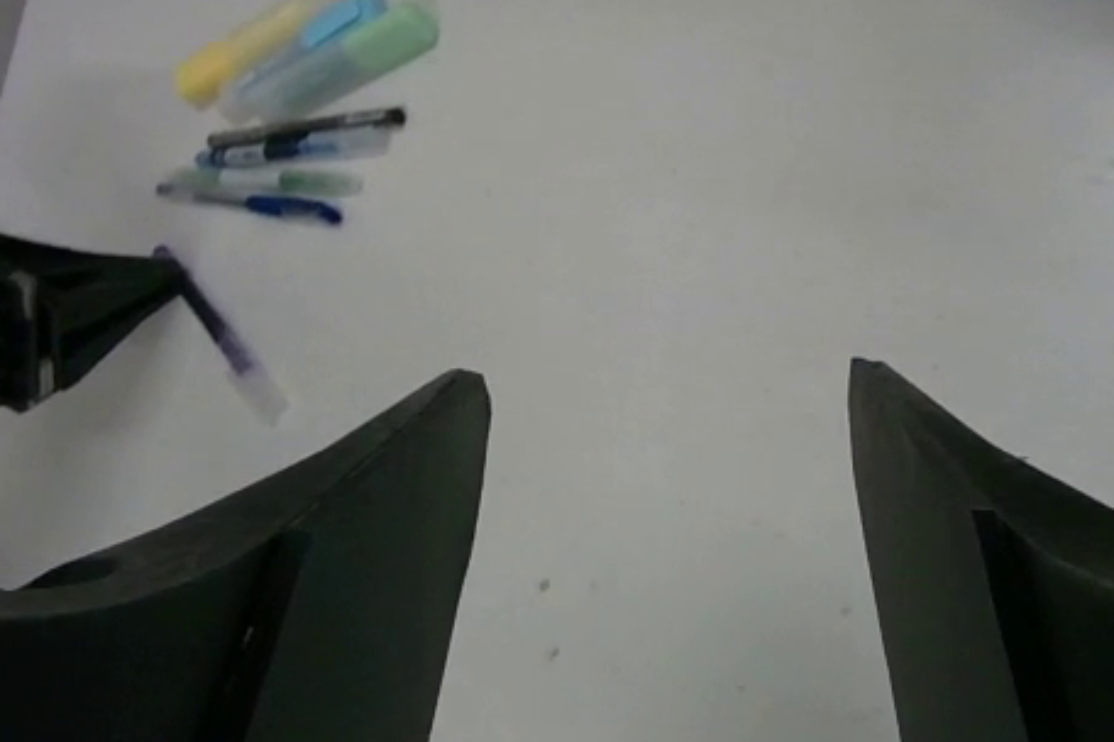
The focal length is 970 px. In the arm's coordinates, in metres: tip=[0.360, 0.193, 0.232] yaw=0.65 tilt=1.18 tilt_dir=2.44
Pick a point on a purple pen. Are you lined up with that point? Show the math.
Purple pen: at (252, 384)
Where the gripper would land, going straight down: (972, 453)
Gap right in the image: about -0.361 m
Gap up in the image: about 0.049 m
Image right, in the arm's axes = (cos(yaw), sin(yaw)) = (cos(0.65), sin(0.65)) = (0.796, 0.605)
Image up, in the arm's axes = (-sin(yaw), cos(yaw)) = (-0.605, 0.796)
Move = gap right * image right + gap up * image up = -0.361 * (0.796, 0.605) + 0.049 * (-0.605, 0.796) = (-0.317, -0.179) m
Goal = tip + move = (0.360, 0.193) + (-0.317, -0.179) = (0.043, 0.014) m
Distance to move = sqrt((-0.317)^2 + (-0.179)^2) = 0.364 m
Lined up (within 0.02 m)? 0.364 >= 0.02, so no
